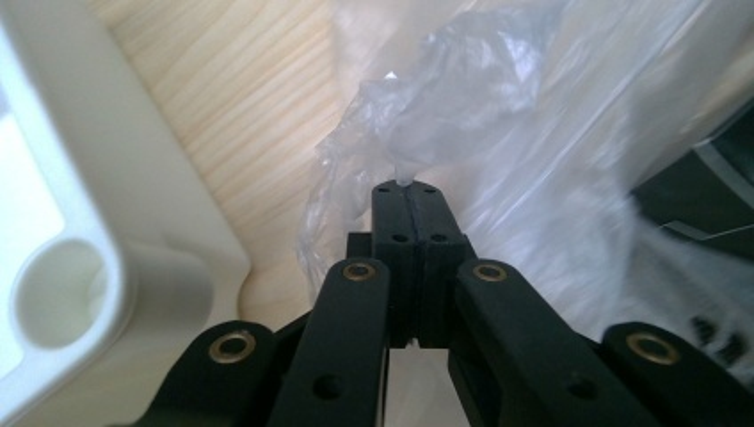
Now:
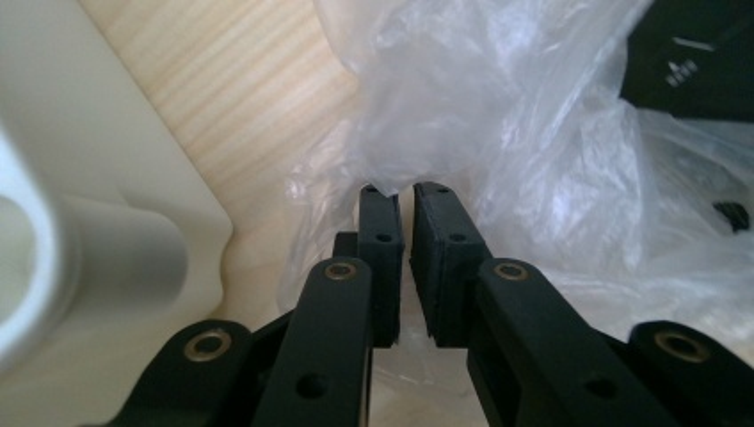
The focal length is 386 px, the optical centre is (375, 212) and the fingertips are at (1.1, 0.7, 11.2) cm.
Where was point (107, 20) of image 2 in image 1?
[153, 81]
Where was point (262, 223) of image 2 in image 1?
[276, 262]
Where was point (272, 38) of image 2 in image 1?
[294, 98]
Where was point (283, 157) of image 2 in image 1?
[298, 203]
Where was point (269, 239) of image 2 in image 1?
[282, 277]
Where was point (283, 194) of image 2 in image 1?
[297, 235]
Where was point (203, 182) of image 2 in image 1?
[227, 223]
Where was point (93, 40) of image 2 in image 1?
[139, 96]
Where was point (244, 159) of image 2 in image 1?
[264, 204]
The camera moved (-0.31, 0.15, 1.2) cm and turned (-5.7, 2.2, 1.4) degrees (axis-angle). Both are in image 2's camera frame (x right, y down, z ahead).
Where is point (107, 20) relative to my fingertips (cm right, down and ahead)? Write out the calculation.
In image 1: (153, 81)
Lens distortion: small
Corrected for the turn = (153, 81) rotated by (5.7, -2.2, -1.4) degrees = (119, 39)
Shift in y = 39 - 20 = 19 px
Pixels from centre = 39 - 212 = -173 px
Depth = (focal length * move down - pixels from centre * move ahead) / shift = (386 * 0.15 - (-173) * 1.2) / 19 = (57.9 - (-207.6)) / 19 = 265.5 / 19 = 14.0 cm
Right of the camera ≈ -9.8 cm
Down from the camera ≈ -7.1 cm
From the fingertips = (right, down, depth) - fingertips = (-9.8, -7.1, 14.0) - (1.1, 0.7, 11.2) = (-10.9, -7.8, 2.8) cm
Between the fingers? no
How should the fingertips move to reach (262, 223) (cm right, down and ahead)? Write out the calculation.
In image 1: (276, 262)
Lens distortion: small
Corrected for the turn = (276, 262) rotated by (5.7, -2.2, -1.4) degrees = (262, 226)
Shift in y = 226 - 223 = 3 px, too small to triangulate
Depth ≈ 12.2 cm
Right of the camera = (x - centre x) * depth / focal length = (262 - 375) * 12.2 / 386 = -3.6 cm
Down from the camera = (y - centre y) * depth / focal length = (223 - 212) * 12.2 / 386 = 0.3 cm
From the fingertips = (right, down, depth) - fingertips = (-3.6, 0.3, 12.2) - (1.1, 0.7, 11.2) = (-4.7, -0.4, 1.0) cm
Between the fingers? maybe
